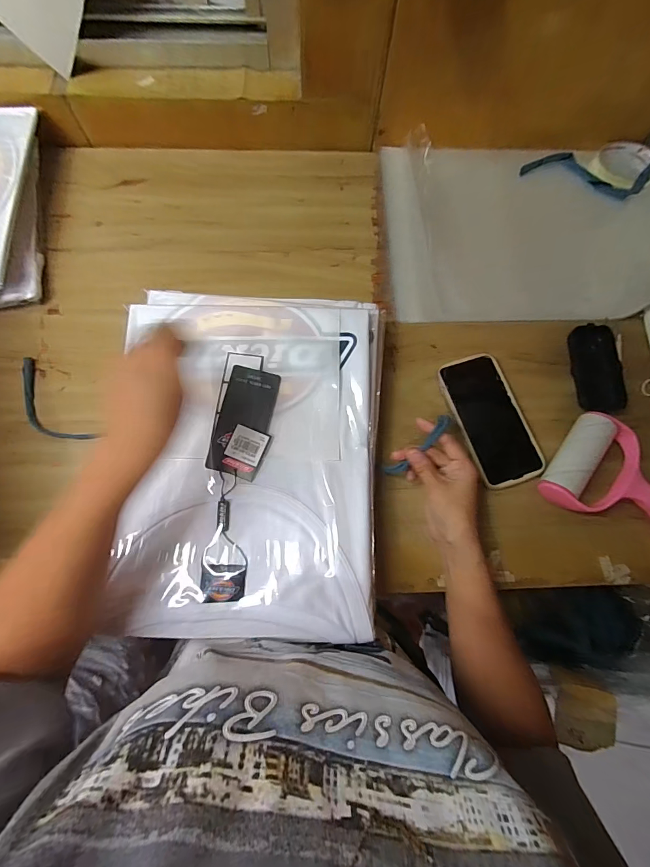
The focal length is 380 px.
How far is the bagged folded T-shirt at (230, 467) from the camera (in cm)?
36.7
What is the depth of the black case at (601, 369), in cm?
46.6
